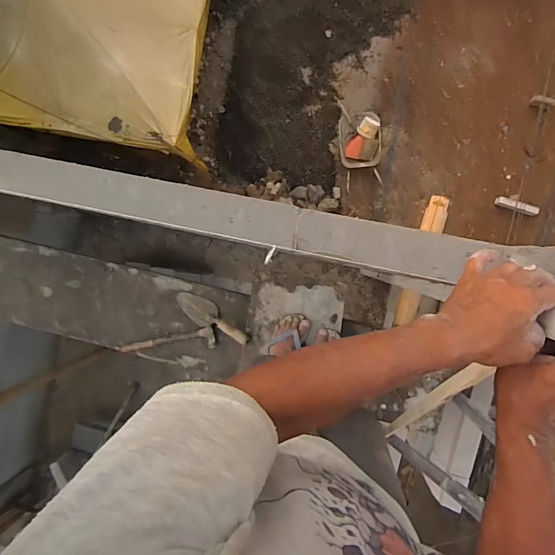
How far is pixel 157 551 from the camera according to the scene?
0.192 metres

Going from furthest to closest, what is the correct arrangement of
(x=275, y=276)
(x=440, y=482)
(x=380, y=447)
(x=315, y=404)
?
(x=275, y=276) > (x=440, y=482) > (x=380, y=447) > (x=315, y=404)

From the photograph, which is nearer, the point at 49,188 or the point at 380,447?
the point at 49,188

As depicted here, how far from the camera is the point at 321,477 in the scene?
41.1cm

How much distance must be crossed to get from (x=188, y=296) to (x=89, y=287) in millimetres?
370

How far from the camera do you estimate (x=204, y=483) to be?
0.242 meters

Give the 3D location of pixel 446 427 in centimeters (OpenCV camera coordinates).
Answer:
(70.3, 62.7, 164.8)

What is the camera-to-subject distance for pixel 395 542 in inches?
13.86

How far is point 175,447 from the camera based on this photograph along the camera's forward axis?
0.879 feet

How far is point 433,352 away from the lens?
1.179 feet

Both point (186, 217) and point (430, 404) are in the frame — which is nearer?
point (186, 217)

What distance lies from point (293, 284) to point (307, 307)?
87mm

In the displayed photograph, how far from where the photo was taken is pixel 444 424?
1.659 m

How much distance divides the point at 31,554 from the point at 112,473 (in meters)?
0.058

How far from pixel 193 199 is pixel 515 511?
58.9 cm

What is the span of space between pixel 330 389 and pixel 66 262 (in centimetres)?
140.4

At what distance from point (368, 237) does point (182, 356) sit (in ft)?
3.267

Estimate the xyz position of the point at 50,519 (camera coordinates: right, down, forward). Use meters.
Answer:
(-0.117, 0.124, 0.204)

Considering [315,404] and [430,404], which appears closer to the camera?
[315,404]

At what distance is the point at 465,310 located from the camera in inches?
14.98

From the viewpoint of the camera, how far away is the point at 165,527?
20.6cm

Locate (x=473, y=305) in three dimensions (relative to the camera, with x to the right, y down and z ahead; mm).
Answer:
(189, 26, 380)

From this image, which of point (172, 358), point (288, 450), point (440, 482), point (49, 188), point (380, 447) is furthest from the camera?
point (172, 358)
